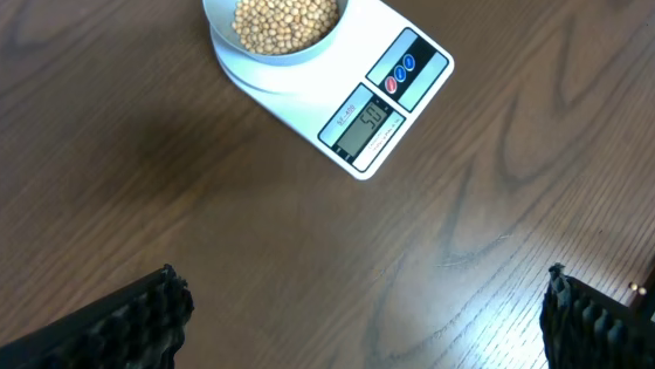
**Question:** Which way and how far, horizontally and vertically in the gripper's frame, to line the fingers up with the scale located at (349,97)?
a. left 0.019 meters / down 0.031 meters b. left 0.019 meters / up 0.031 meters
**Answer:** a. left 0.019 meters / down 0.031 meters

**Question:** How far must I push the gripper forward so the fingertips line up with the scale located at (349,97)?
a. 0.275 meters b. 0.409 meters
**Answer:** a. 0.275 meters

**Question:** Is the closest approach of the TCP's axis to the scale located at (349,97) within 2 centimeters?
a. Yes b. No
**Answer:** b. No

